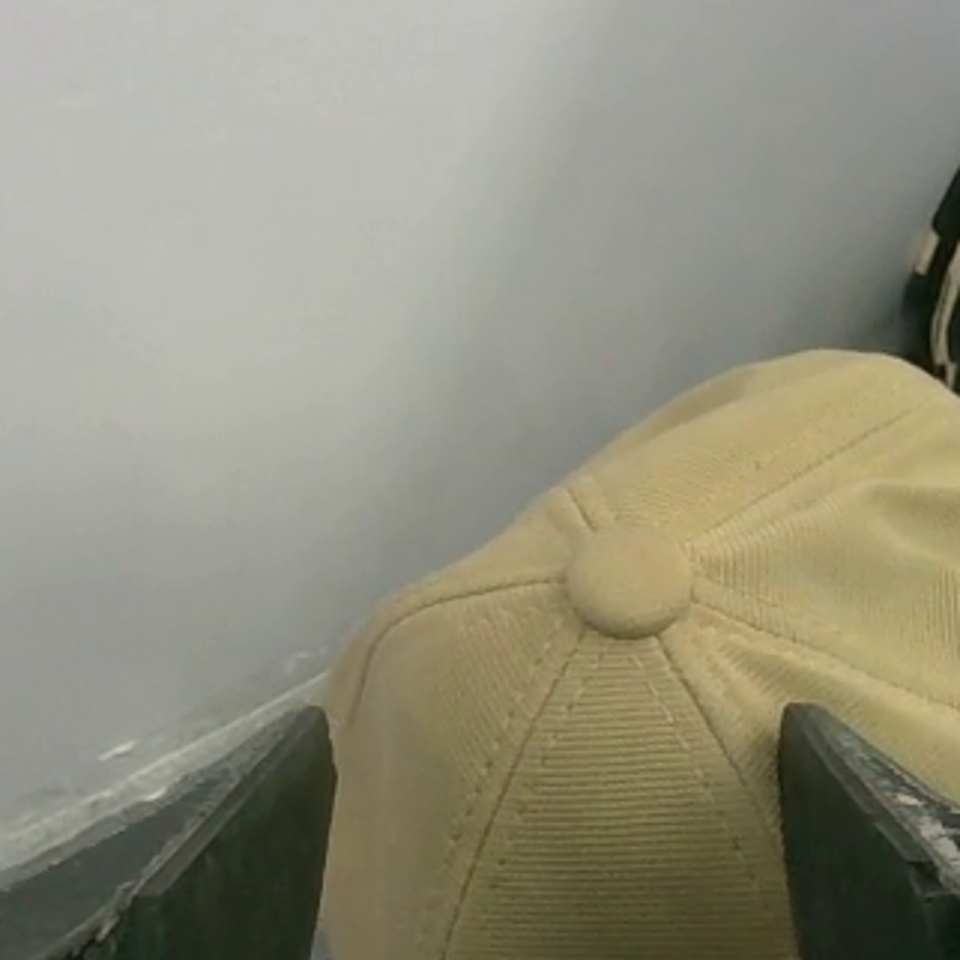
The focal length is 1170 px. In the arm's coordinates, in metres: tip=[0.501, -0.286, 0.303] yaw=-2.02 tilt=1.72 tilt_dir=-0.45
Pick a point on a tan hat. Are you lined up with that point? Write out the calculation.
Tan hat: pixel (632, 940)
Spot straight below the gripper: (550, 752)
Offset right in the picture ~ 0.010 m
Offset up in the picture ~ -0.017 m
Picture right, in the arm's axes = (cos(yaw), sin(yaw)) = (cos(-2.02), sin(-2.02)) = (-0.434, -0.901)
Picture up, in the arm's axes = (-sin(yaw), cos(yaw)) = (0.901, -0.434)
Move = offset right * picture right + offset up * picture up = 0.010 * (-0.434, -0.901) + (-0.017) * (0.901, -0.434) = (-0.020, -0.002) m
Target = tip + move = (0.501, -0.286) + (-0.020, -0.002) = (0.481, -0.288) m
Length of the move = sqrt((-0.020)**2 + (-0.002)**2) = 0.02010 m
Lined up (within 0.02 m)? 0.02010 >= 0.02, so no
